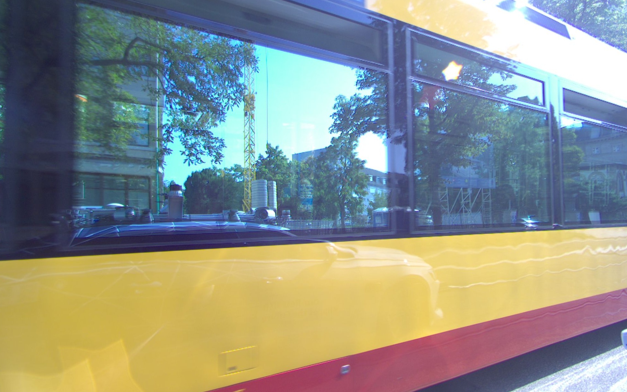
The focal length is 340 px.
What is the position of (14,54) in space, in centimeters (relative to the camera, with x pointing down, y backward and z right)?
(-48, -120, -107)

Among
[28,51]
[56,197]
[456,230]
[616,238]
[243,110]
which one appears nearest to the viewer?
[28,51]

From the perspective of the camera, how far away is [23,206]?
48.5 inches

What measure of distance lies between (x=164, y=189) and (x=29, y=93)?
272 centimetres

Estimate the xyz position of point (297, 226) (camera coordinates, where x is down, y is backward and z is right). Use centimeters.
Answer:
(20, -231, -11)

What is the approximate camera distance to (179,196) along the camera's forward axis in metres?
3.86

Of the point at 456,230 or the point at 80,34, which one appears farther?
the point at 456,230

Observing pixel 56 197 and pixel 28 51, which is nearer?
pixel 28 51

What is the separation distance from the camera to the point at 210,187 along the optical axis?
4.91 ft

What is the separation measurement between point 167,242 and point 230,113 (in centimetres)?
262

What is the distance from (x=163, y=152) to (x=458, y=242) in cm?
315

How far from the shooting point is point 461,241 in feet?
7.75

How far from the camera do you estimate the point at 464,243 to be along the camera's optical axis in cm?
237

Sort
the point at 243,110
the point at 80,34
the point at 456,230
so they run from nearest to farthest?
the point at 80,34, the point at 243,110, the point at 456,230

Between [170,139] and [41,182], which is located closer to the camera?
[41,182]

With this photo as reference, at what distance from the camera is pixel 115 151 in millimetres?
1444

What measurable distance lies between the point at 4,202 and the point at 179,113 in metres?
2.75

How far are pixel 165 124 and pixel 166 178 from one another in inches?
22.9

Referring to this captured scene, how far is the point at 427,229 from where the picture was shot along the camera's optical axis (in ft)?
7.18

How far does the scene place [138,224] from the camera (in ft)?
12.1

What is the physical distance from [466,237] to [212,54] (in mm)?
1978

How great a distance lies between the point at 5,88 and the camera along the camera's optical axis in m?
1.24

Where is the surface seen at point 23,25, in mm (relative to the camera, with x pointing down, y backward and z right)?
(-609, -1250, -1081)
